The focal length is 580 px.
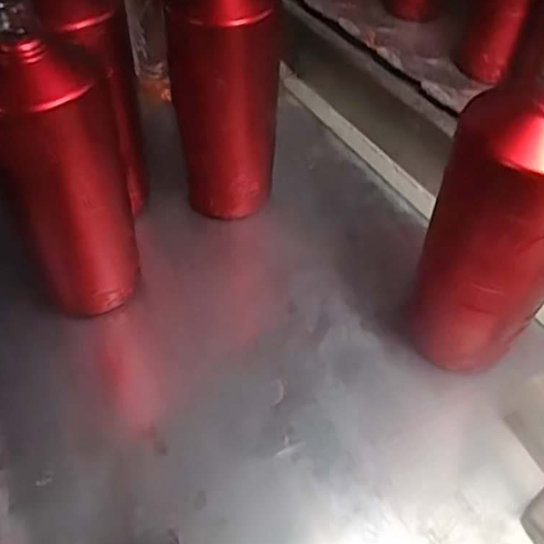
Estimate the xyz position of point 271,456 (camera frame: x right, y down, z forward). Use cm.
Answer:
(-0.1, 11.6, 36.7)

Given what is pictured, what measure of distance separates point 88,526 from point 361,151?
1.513ft

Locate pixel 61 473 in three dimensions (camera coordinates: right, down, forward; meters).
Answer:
(-0.129, 0.123, 0.355)

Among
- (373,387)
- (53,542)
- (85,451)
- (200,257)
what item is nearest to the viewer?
(53,542)

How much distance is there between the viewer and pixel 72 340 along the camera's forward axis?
1.380 feet

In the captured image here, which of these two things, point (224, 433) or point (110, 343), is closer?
point (224, 433)

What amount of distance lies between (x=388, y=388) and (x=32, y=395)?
242 mm

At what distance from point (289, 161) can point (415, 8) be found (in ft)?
1.117

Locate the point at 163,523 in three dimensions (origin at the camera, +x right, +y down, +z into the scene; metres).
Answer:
(-0.062, 0.145, 0.337)

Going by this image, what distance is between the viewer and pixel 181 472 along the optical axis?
35.8 cm

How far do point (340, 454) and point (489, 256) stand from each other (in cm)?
15.3

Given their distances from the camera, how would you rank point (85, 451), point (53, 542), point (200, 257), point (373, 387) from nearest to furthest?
point (53, 542), point (85, 451), point (373, 387), point (200, 257)

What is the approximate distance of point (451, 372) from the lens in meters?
0.413

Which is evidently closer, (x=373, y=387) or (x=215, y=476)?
(x=215, y=476)

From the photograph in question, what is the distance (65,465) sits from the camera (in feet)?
1.177

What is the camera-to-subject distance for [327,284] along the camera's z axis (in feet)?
1.536

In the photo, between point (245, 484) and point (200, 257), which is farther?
point (200, 257)

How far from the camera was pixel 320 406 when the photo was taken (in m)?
0.391

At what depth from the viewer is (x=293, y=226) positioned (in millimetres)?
511

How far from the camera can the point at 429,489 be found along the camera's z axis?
358 millimetres

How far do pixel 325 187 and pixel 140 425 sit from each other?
28.5cm

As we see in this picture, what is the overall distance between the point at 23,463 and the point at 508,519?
293 millimetres

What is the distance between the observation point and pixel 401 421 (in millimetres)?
386
